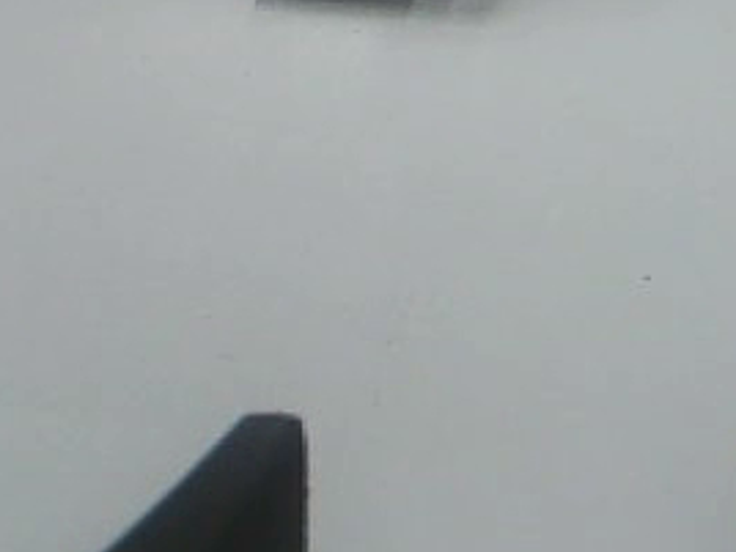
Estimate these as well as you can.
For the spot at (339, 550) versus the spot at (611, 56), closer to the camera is the spot at (339, 550).
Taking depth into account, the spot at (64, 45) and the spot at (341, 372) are 7.6 inches apart.
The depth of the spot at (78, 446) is 16.7 inches.
